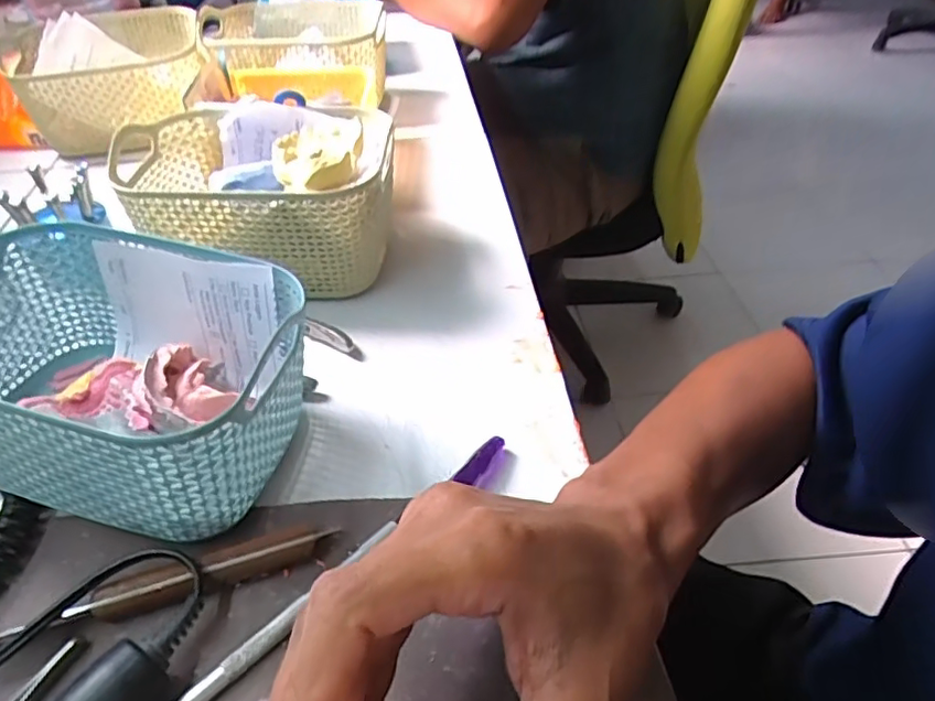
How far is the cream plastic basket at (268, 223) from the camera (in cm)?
42.5
